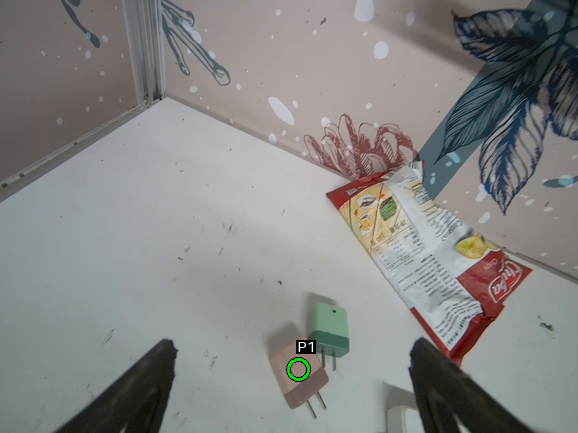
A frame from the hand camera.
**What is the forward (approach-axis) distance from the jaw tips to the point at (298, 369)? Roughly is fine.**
About 84 mm.

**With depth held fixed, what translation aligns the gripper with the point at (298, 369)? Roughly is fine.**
Right by 9 mm, then down by 143 mm.

